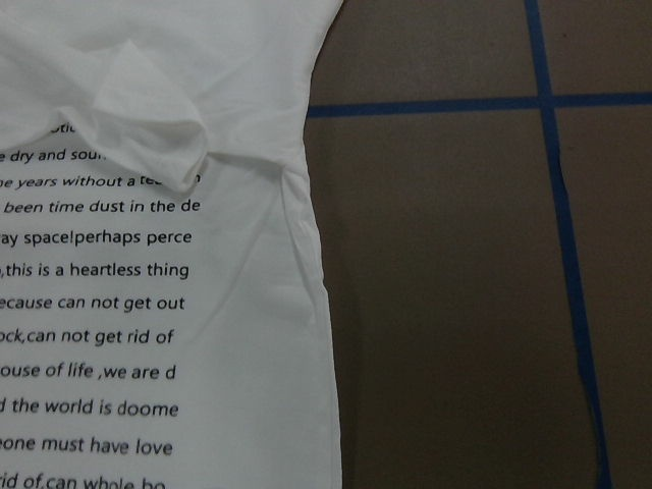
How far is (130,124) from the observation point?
348 millimetres

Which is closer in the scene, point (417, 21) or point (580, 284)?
point (580, 284)

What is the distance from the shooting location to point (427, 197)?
1.061 ft

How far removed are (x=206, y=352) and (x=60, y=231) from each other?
0.442ft

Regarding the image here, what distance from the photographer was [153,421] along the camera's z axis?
0.291 metres

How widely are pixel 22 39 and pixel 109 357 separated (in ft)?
0.880

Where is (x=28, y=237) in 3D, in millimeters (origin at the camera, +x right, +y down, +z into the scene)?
(-208, -4, 327)

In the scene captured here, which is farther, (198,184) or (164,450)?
(198,184)

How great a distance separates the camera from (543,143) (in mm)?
330

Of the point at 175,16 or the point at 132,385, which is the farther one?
the point at 175,16

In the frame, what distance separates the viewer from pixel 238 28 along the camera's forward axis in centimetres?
36.7

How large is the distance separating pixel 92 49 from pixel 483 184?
1.035ft

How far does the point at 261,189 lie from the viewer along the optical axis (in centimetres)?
32.9

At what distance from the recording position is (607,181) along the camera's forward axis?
32.0 cm

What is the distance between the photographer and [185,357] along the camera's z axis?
301 mm

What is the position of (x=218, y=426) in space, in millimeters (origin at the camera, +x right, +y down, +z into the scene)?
(-67, 113, 289)

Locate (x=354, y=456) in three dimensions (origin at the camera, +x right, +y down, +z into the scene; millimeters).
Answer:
(16, 128, 281)

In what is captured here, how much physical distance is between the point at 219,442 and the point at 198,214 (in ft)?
0.489

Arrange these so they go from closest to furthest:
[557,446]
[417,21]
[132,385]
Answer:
[557,446]
[132,385]
[417,21]

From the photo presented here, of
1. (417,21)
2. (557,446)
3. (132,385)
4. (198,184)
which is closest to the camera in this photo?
(557,446)

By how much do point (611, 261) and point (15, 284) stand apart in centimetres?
39.6

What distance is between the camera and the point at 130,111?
351 millimetres

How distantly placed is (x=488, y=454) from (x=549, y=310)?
9.7 centimetres
